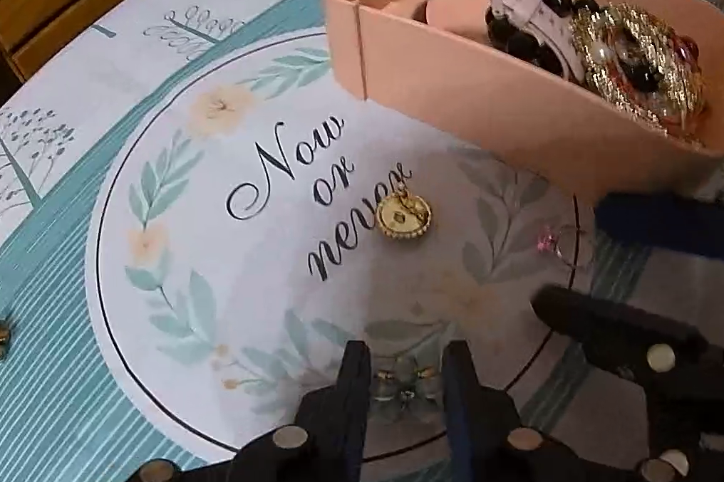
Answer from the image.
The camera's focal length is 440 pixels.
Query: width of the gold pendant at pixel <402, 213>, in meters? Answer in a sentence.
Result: Side to side, the width of the gold pendant at pixel <402, 213> is about 0.02 m.
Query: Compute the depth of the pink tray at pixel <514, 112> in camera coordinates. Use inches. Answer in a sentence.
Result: The z-distance from the camera to the pink tray at pixel <514, 112> is 6 in.
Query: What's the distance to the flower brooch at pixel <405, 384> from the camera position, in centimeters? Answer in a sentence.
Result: Measured from the camera, the flower brooch at pixel <405, 384> is 13 cm away.
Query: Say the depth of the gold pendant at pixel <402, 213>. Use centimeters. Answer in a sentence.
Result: The gold pendant at pixel <402, 213> is at a depth of 15 cm.
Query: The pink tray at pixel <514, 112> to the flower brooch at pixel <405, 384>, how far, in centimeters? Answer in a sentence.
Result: The pink tray at pixel <514, 112> and the flower brooch at pixel <405, 384> sit about 10 cm from each other.
